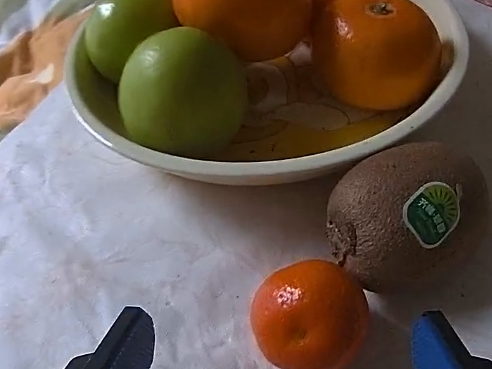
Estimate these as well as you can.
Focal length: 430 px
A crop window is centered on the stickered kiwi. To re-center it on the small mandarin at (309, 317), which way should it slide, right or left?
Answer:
Left.
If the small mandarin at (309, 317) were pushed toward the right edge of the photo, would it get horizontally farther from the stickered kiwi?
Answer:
No.
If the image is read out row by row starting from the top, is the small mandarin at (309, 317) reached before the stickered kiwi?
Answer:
No.
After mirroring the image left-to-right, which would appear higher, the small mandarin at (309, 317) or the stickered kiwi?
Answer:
The stickered kiwi.
